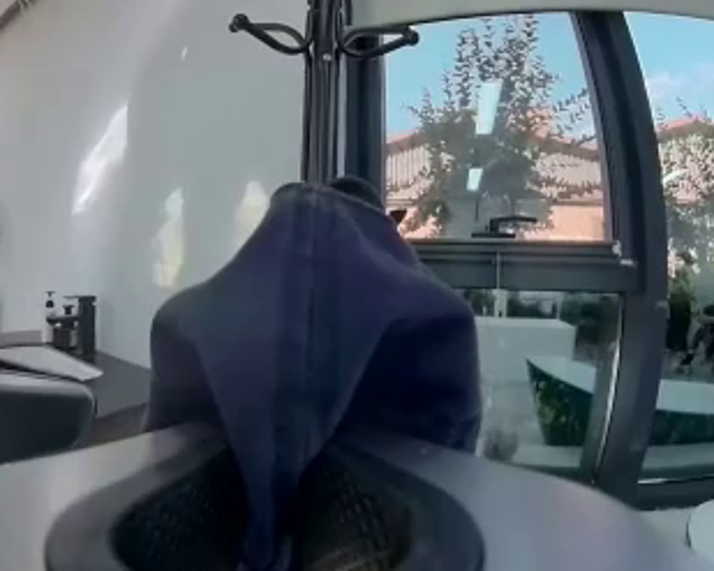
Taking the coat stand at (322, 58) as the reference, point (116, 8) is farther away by 493 mm.
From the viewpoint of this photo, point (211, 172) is 777 mm away.
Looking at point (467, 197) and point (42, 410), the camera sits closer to point (42, 410).
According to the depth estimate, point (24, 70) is 1111 mm from the camera.
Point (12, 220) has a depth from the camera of 1055 mm.
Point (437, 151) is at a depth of 934 mm.
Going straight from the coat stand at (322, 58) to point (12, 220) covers 1599 mm.
